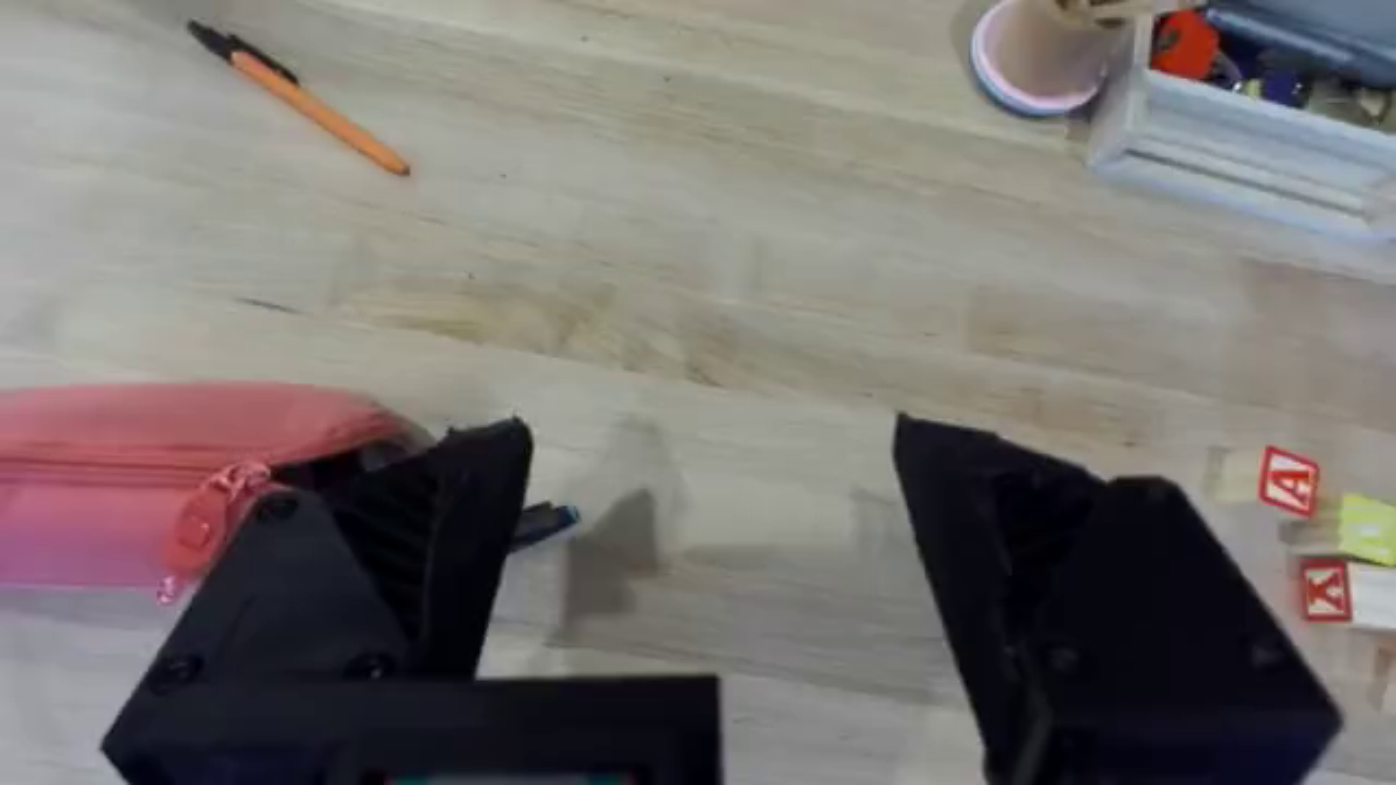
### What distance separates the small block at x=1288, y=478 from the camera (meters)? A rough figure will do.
0.40 m

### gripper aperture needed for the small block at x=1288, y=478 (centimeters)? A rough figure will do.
3 cm

